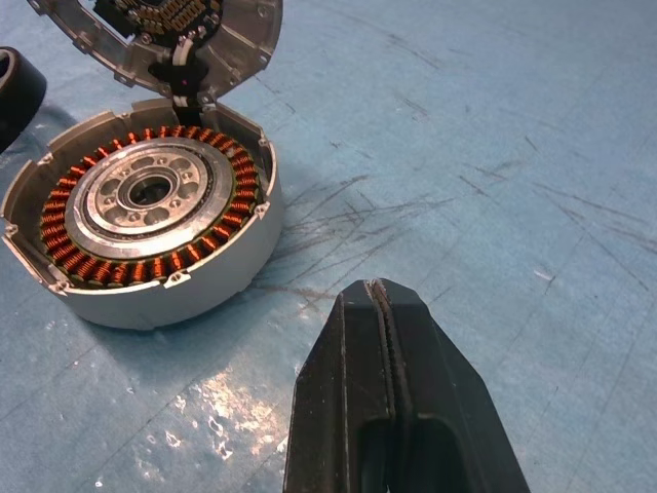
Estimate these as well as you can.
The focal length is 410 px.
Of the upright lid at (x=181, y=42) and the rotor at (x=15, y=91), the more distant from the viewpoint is the rotor.
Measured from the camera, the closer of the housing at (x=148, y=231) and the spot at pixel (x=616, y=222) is the housing at (x=148, y=231).
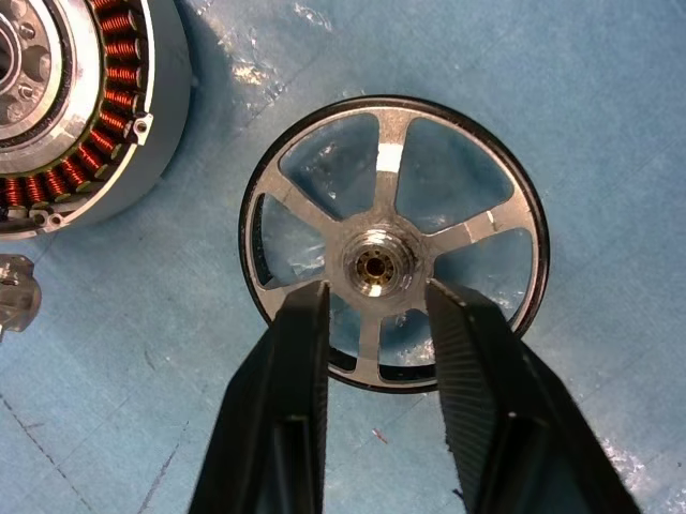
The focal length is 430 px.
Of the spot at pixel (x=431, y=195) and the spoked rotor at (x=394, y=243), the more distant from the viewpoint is the spot at pixel (x=431, y=195).
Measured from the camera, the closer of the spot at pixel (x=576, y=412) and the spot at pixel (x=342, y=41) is the spot at pixel (x=576, y=412).
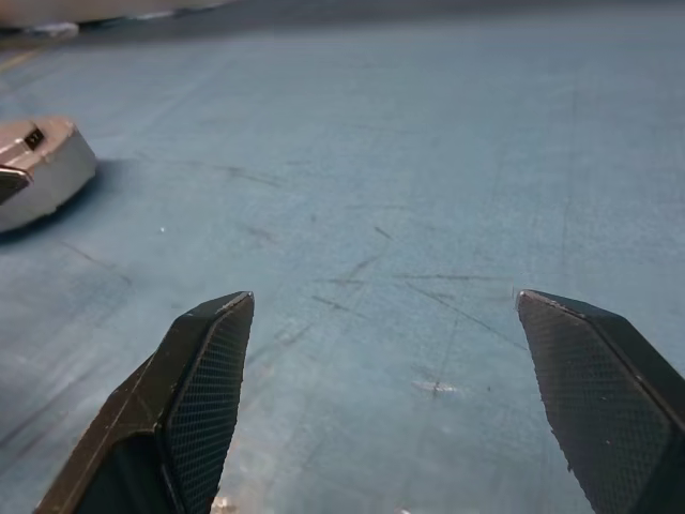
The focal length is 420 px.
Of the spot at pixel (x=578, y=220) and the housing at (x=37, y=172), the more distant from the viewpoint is the housing at (x=37, y=172).
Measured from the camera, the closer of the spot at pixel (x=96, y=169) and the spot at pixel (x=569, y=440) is the spot at pixel (x=569, y=440).
